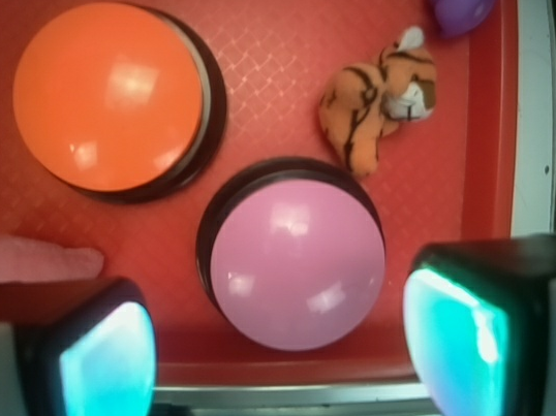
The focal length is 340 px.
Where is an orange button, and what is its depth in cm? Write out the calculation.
Pixel: (107, 98)
Edge pixels: (13, 97), (202, 97)
Size in the image = 202 - 13 = 189 px
Real size ≈ 7.0 cm
Depth = focal length × real size / size in the image = 340 × 7.0 / 189 = 12.6 cm
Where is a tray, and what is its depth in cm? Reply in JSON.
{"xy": [282, 22], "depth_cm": 15.8}
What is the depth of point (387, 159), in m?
0.17
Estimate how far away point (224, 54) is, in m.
0.16
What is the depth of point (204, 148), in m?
0.14
